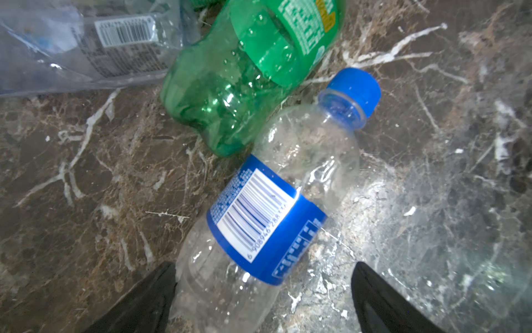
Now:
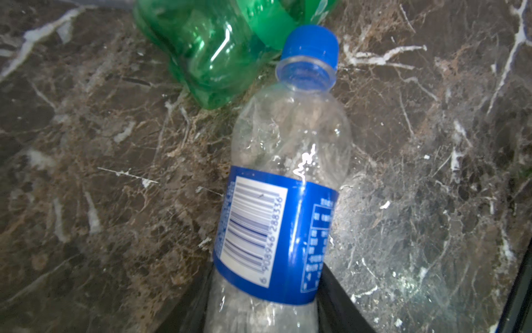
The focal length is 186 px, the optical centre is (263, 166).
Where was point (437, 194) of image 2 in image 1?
[478, 190]
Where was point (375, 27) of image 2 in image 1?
[378, 23]
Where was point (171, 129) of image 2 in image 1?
[193, 171]
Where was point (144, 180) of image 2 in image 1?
[179, 217]
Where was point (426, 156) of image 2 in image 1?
[459, 150]
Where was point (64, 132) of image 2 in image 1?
[120, 188]
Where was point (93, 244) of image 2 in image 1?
[150, 271]
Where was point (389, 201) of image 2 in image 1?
[414, 206]
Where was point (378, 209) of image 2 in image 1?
[402, 216]
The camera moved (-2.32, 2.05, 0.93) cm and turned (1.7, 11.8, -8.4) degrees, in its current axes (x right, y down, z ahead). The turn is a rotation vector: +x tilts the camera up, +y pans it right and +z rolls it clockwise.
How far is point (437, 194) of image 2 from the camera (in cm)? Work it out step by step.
In image 1: (478, 190)
Lens distortion: small
Corrected for the turn = (478, 190) rotated by (-1.7, -11.8, 8.4) degrees = (401, 214)
Disparity in x = 401 − 437 = -36 px
Pixels from centre = 401 − 263 = 138 px
Depth = (focal length × move right − pixels from centre × move ahead) / disparity = (186 × (-2.32) − 138 × 0.93) / (-36) = (-431.52 − 128.34) / (-36) = -559.86 / (-36) = 15.6 cm
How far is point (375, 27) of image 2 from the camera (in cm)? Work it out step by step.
In image 1: (378, 23)
Lens distortion: small, but non-square pixels can throw off triangulation
Depth ≈ 16.0 cm
